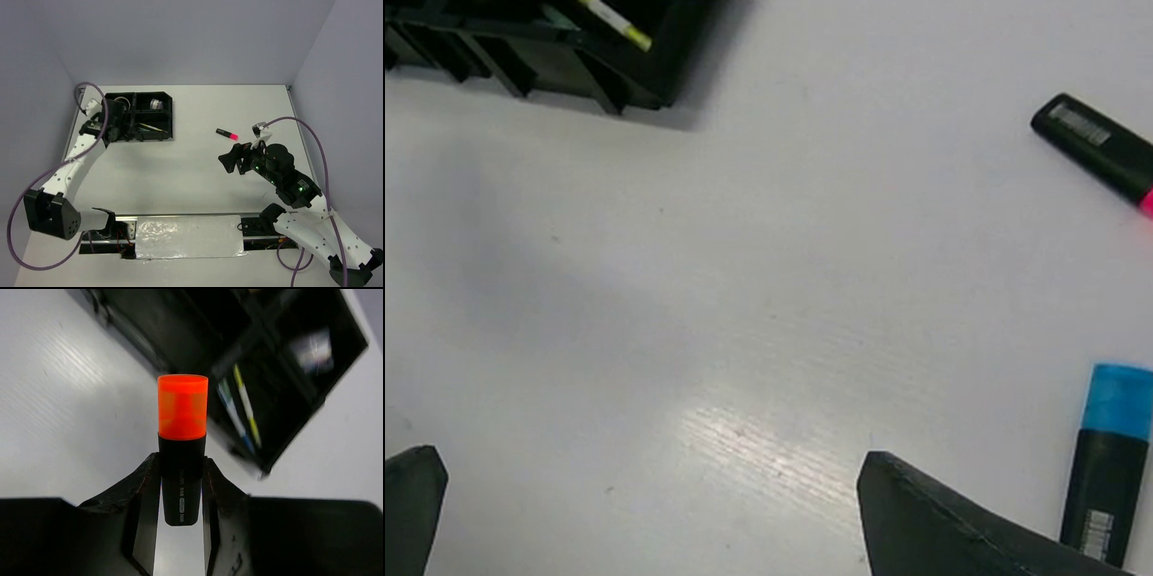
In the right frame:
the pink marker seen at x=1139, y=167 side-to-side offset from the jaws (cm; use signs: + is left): -23
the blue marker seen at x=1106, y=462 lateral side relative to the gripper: right
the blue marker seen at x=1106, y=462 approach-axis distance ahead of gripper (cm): 9
